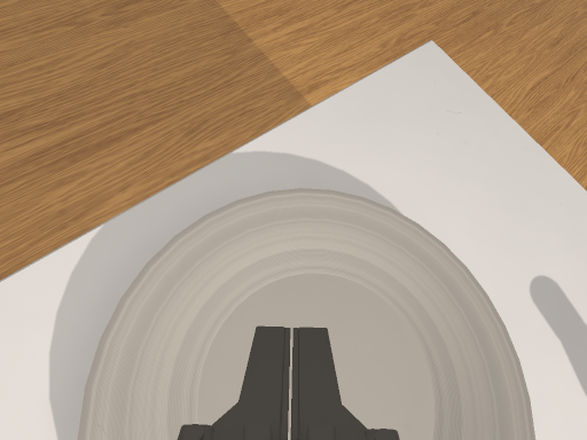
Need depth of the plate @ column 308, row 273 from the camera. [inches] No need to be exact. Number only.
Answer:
10
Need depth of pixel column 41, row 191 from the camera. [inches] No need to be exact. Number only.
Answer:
33
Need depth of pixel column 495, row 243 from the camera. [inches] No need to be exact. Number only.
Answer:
12
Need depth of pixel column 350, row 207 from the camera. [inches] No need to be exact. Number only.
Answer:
10
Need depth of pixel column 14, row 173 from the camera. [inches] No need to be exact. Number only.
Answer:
33
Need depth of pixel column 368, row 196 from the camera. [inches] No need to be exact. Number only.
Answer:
12
